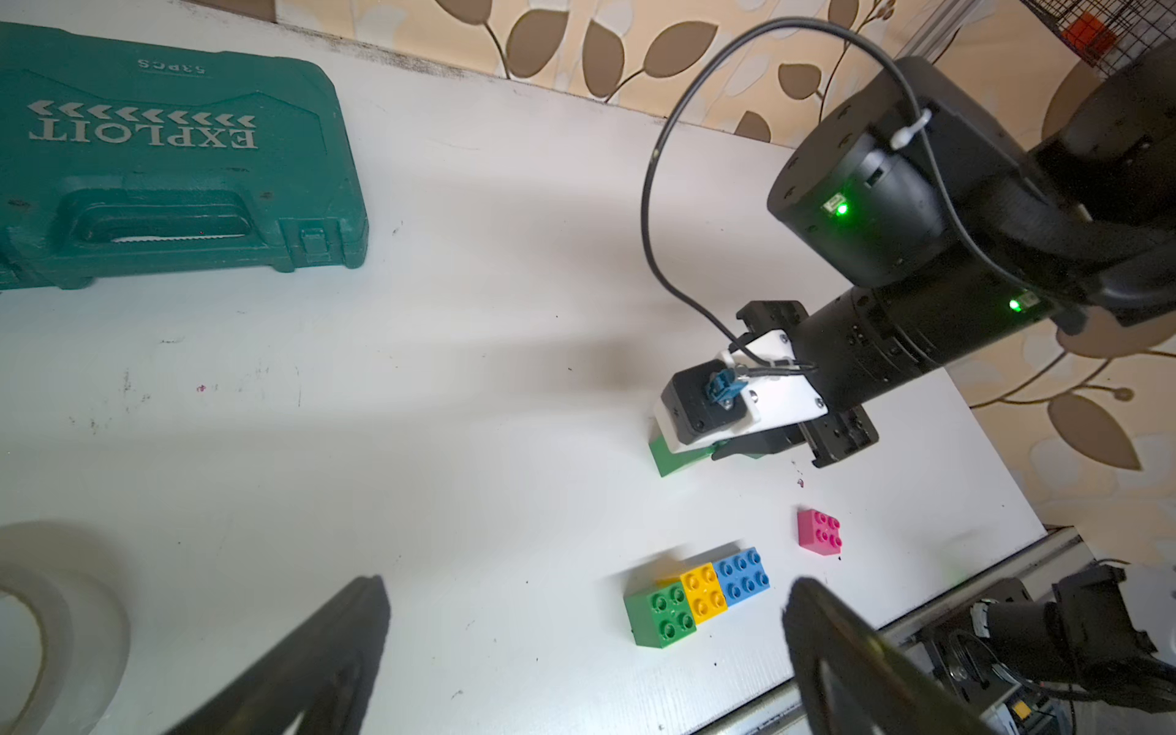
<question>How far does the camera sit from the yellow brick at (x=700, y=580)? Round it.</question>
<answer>Estimated at 30 centimetres.</answer>
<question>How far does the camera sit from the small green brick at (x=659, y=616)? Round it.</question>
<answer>Estimated at 28 centimetres.</answer>
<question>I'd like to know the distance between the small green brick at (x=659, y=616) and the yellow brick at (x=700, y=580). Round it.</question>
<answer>Around 4 centimetres.</answer>
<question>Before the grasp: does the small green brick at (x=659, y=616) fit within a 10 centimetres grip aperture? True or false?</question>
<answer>True</answer>
